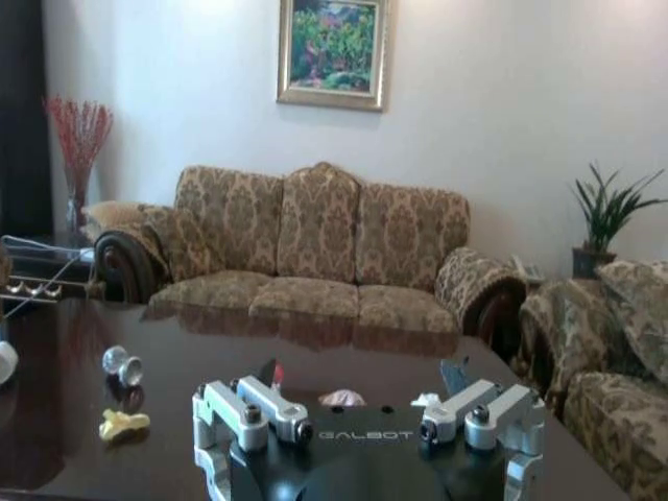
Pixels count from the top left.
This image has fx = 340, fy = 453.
Query: I'd like the distance from the camera to point x=97, y=136. Answer in meters. Round it.
Result: 2.6 meters
Query: Answer this for the image: point x=114, y=299 closer to the camera than point x=435, y=339? Reply YES or NO.
Result: NO
Query: Say the depth of point x=152, y=439. Answer in meters. Round it.
Result: 0.7 meters
Query: Guess how far point x=258, y=269 is from the lens. Answer in meters. Round it.
Result: 2.3 meters
Query: I'm trying to tell which is farther from the camera, point x=125, y=365 or point x=181, y=196.
Result: point x=181, y=196
Query: Next, the distance between point x=114, y=299 and point x=125, y=365. Answer in meters. Round it.
Result: 1.3 meters
